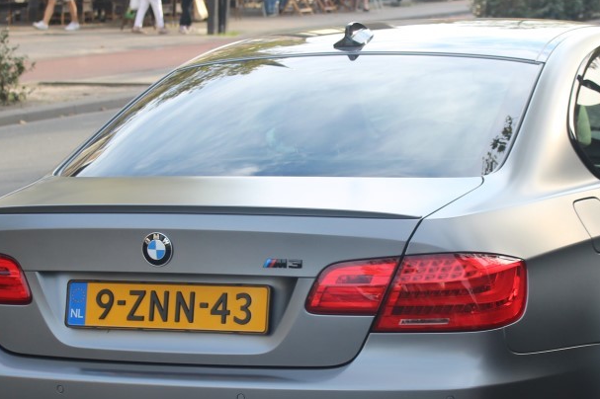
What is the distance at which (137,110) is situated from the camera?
5314 mm

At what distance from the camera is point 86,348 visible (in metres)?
4.19

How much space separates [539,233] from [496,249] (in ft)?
0.68

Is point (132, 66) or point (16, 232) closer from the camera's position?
point (16, 232)

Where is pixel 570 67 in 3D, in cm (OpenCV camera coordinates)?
(83, -40, 499)

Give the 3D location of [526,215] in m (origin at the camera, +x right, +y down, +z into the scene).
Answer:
(0.59, 0.04, 4.23)

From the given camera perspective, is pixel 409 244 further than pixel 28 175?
No

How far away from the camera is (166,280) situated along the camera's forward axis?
13.6 ft

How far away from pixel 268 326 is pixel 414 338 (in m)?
0.37

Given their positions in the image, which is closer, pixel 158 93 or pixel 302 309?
pixel 302 309

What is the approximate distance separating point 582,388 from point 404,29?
6.00ft

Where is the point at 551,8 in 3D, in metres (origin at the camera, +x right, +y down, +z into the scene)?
(5.25, -4.00, 34.14)

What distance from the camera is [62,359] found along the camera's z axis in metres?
4.23

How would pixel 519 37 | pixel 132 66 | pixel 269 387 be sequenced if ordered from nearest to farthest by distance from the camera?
pixel 269 387 → pixel 519 37 → pixel 132 66

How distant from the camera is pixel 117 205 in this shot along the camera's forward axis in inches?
169

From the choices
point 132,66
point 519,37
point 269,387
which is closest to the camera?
point 269,387

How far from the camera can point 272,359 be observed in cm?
400

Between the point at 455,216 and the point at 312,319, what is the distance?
44cm

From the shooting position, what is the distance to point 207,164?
15.3 feet

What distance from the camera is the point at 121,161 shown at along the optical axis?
489 cm

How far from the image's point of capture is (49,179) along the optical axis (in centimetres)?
487

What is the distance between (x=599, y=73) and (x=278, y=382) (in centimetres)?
177

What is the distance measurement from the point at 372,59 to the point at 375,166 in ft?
2.43
